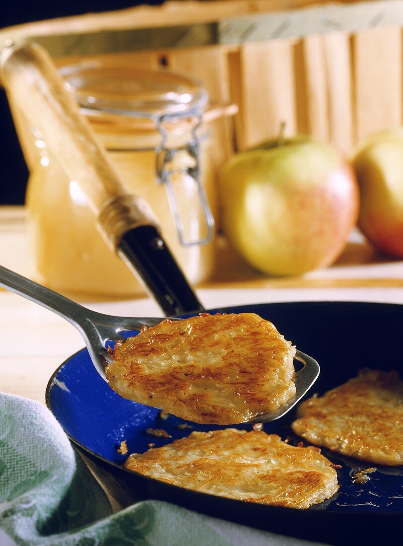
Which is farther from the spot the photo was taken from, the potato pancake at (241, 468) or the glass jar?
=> glass jar
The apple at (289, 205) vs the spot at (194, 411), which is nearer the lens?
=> spot at (194, 411)
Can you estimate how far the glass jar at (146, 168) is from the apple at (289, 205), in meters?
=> 0.087
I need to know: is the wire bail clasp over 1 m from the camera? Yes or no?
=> No
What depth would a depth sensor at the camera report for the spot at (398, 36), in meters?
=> 0.731
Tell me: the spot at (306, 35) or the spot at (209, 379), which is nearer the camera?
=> spot at (209, 379)
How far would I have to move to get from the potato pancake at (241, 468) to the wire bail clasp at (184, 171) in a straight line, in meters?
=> 0.232
